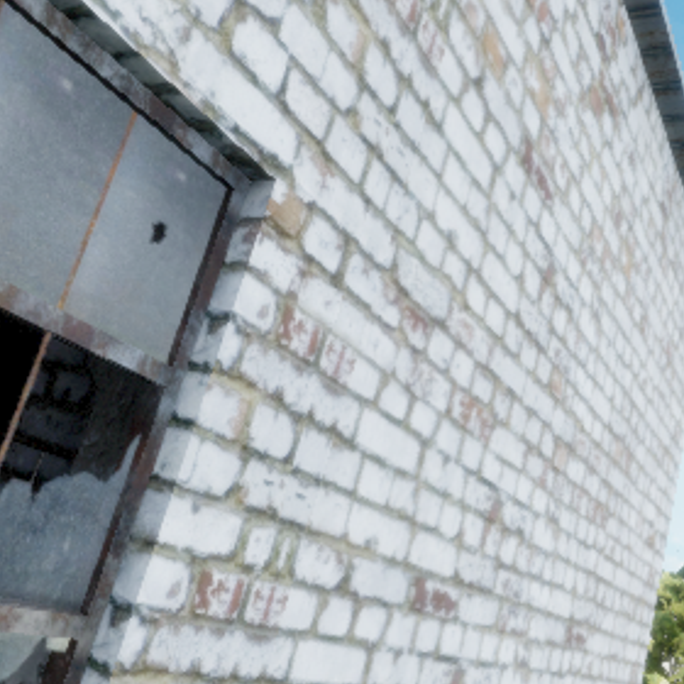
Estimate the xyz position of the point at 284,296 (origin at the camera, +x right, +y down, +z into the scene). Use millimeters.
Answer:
(-290, -220, 3733)

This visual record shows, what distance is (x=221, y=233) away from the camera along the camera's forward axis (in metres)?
3.51

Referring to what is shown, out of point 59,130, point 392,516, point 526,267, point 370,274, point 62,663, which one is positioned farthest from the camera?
point 526,267

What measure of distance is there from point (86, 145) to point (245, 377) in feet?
4.61

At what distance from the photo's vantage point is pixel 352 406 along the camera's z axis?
438 centimetres

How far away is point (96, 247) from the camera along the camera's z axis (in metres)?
5.32

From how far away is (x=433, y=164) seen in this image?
4866 millimetres

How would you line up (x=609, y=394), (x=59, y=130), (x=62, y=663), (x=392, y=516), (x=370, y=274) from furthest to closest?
(x=609, y=394) → (x=392, y=516) → (x=370, y=274) → (x=59, y=130) → (x=62, y=663)

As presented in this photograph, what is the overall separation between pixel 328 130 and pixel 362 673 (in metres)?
3.16

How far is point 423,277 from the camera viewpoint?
4921 mm

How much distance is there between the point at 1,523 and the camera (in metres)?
4.80

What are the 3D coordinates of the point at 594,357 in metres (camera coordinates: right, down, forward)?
(2.41, 0.14, 8.17)

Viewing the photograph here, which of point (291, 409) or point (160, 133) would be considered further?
point (291, 409)

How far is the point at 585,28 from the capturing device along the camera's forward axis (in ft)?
22.7

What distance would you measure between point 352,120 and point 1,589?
309cm

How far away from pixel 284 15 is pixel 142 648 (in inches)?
111

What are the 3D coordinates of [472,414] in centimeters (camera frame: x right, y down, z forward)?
(88, 50, 578)

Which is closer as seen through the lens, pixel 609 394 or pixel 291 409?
pixel 291 409

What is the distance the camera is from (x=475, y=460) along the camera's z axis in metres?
5.91

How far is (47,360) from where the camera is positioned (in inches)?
203

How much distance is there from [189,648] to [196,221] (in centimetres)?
222

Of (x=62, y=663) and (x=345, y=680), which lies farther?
(x=345, y=680)

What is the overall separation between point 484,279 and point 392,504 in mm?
1783
